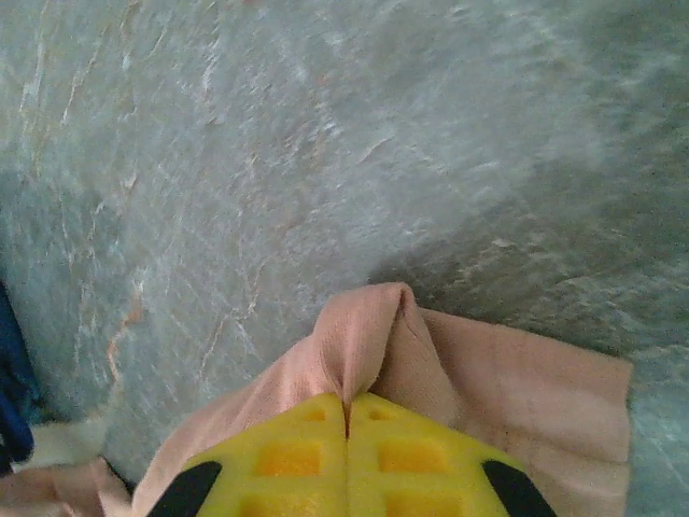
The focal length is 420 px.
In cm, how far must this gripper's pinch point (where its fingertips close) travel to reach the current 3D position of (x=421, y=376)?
1.8

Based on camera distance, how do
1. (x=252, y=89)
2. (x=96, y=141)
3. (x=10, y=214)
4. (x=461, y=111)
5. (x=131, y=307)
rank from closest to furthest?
(x=461, y=111)
(x=252, y=89)
(x=96, y=141)
(x=131, y=307)
(x=10, y=214)

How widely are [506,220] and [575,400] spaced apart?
4.1cm

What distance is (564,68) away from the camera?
0.239 feet

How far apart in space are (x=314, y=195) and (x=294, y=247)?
19 millimetres

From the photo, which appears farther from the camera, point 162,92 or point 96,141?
point 96,141

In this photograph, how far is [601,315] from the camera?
0.084 metres

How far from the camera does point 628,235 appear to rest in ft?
0.250

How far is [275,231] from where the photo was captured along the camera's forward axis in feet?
0.412

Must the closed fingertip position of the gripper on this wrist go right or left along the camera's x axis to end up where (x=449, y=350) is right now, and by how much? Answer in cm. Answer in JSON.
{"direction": "right", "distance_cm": 2.4}

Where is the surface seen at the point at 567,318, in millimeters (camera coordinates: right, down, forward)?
(46, 13, 87)

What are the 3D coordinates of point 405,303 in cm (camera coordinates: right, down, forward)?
(1.3, 1.1, 9.9)

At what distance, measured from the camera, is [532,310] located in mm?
91

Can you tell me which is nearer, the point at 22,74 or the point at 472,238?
the point at 472,238

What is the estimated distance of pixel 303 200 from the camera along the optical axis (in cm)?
11.6

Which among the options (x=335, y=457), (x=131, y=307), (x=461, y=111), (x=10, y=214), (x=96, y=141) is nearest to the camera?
(x=335, y=457)

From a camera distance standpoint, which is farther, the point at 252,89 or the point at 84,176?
the point at 84,176

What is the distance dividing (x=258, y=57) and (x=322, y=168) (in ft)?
0.108

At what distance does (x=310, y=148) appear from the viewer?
0.355ft

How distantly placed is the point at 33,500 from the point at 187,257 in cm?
26.7

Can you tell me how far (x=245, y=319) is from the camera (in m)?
0.149

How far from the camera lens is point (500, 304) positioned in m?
0.095

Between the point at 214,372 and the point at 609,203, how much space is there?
0.153m

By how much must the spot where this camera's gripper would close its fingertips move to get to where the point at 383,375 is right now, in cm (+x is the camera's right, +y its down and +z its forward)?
(0.8, -0.7, 0.4)

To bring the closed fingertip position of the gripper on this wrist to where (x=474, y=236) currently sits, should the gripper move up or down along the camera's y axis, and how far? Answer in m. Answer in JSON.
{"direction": "up", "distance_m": 0.039}

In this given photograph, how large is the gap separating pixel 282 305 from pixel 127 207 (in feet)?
0.269

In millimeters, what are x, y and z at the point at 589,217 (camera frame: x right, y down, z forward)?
(45, -7, 79)
